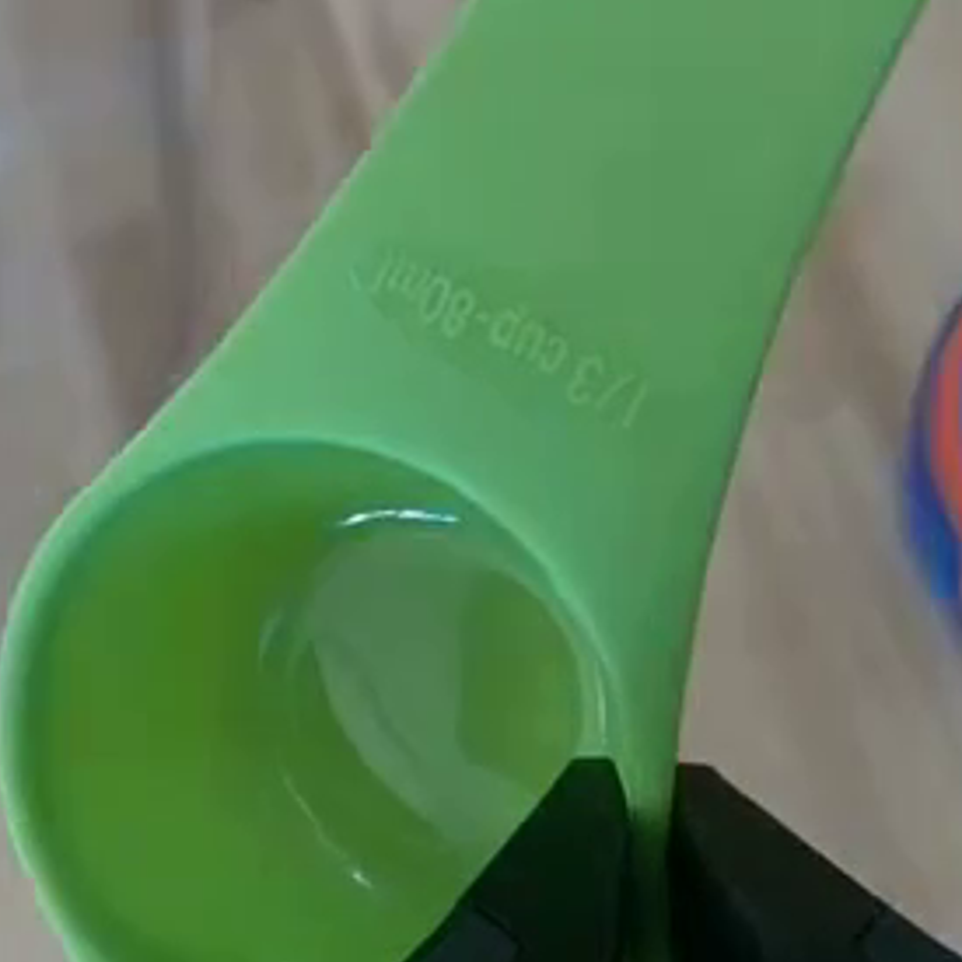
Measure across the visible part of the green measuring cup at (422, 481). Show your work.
True size ≈ 4.9 cm
Edges: (168, 406), (704, 565)
Size in the image = sqrt((704 - 168)^2 + (565 - 406)^2) = 559 px
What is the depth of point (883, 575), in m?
0.258
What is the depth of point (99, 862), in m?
0.115
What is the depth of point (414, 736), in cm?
13.2
